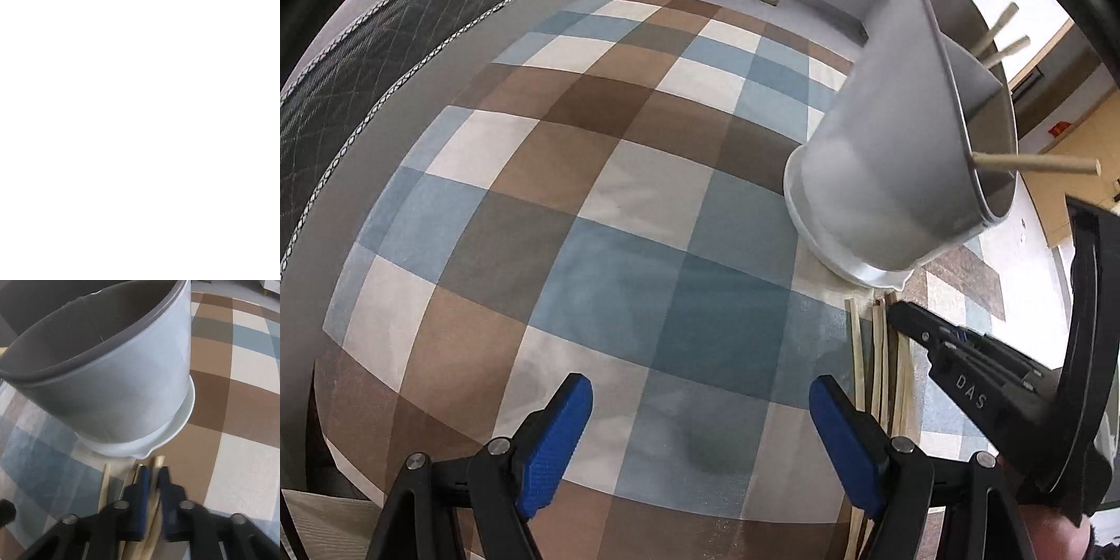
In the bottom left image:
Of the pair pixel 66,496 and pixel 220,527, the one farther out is pixel 66,496.
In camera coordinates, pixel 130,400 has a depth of 7.5 cm.
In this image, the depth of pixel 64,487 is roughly 13.8 cm.
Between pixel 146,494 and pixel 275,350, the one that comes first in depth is pixel 146,494.
